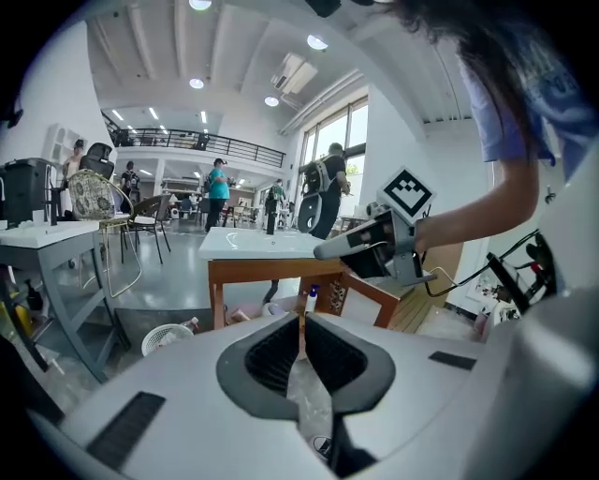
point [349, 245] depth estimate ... 19.4cm
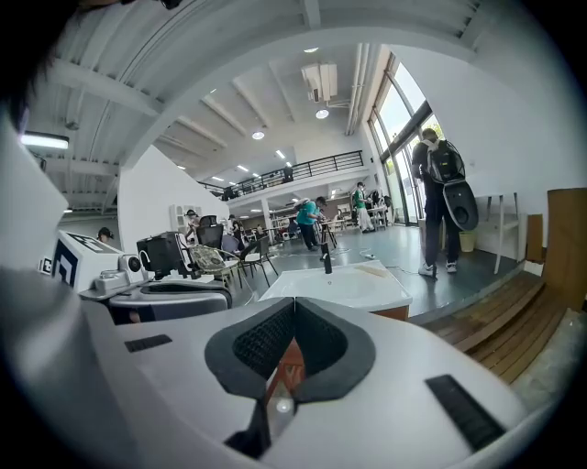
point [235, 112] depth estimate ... 430.6cm
